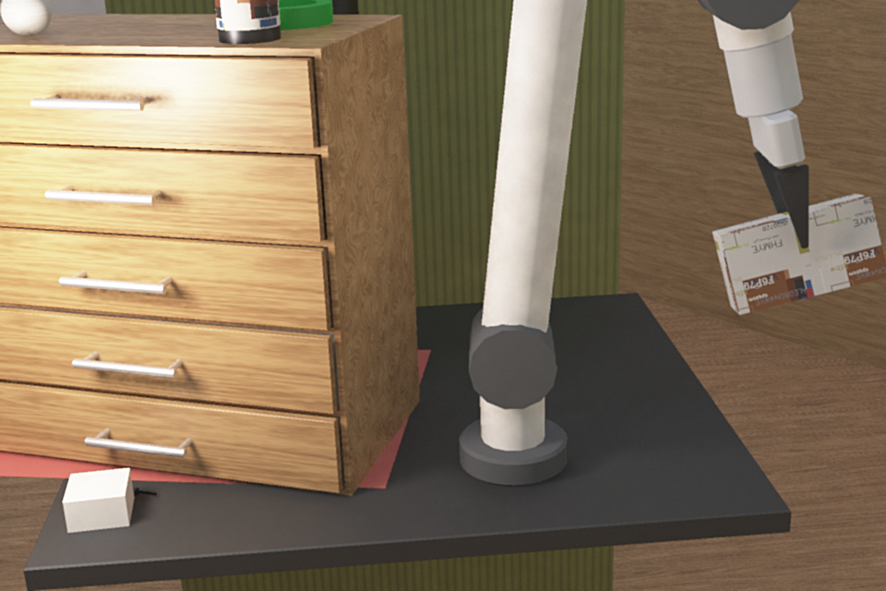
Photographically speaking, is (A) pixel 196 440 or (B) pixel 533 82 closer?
(B) pixel 533 82

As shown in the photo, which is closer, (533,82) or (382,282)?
(533,82)

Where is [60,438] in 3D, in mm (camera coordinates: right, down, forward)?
(-483, 180, 1474)

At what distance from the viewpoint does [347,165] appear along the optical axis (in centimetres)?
130.1

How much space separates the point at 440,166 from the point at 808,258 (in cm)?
88.7

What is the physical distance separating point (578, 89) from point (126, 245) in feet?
3.211

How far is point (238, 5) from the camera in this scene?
1242 millimetres

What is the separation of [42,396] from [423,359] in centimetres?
55.9

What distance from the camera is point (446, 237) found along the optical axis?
2.128 metres

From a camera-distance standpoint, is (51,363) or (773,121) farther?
(51,363)

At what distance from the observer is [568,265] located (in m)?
2.167

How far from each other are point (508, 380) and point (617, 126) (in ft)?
2.823

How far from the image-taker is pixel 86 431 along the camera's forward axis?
4.784 ft

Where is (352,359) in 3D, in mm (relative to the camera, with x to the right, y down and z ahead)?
(-106, 75, 1358)

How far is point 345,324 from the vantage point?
4.363ft

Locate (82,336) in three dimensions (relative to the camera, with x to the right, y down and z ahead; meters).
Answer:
(-0.434, 0.049, 1.408)

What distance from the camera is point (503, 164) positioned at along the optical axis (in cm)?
130.4

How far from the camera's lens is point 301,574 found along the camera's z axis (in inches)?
92.44

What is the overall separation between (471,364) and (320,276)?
206 millimetres

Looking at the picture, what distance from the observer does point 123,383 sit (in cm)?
141.5

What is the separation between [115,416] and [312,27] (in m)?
0.529
